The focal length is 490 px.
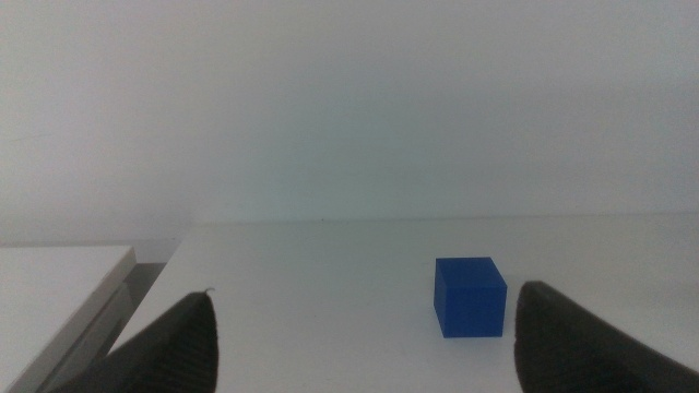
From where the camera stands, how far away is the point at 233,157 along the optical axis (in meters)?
0.63

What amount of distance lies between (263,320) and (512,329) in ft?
0.74

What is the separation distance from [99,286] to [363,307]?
280 mm

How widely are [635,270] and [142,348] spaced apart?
555 millimetres

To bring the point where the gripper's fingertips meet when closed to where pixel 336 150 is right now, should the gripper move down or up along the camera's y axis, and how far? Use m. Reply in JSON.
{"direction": "up", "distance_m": 0.090}

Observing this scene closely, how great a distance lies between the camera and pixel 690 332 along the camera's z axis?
428mm

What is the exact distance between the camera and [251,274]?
537 millimetres

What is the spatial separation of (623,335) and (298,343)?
0.37 m

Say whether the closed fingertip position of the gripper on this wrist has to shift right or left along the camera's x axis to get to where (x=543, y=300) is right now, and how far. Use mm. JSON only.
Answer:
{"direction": "right", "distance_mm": 37}

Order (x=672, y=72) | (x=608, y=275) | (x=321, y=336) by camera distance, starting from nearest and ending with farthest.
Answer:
(x=321, y=336), (x=608, y=275), (x=672, y=72)

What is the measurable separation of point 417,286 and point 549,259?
0.16m

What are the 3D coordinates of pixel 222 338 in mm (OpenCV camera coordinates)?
(-111, 125, 435)

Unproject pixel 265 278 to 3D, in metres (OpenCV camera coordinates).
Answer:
(-0.088, 0.088, 0.527)

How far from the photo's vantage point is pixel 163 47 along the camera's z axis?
0.58 meters

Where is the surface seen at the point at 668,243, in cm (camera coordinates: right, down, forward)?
(37.1, 5.5, 57.6)

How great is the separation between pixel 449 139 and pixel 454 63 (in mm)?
91

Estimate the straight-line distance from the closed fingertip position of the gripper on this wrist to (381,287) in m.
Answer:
0.39

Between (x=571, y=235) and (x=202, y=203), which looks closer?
(x=571, y=235)

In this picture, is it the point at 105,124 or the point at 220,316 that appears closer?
the point at 220,316

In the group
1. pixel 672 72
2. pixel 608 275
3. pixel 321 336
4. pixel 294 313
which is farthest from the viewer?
pixel 672 72

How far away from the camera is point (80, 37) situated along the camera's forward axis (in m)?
0.57

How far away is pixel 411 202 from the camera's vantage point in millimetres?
648

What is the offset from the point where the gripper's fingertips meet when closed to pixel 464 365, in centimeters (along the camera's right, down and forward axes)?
(8.9, 10.5, 28.1)

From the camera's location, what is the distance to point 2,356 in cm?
41.6

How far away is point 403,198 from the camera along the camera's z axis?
0.65 meters

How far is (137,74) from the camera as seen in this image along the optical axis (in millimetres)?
588
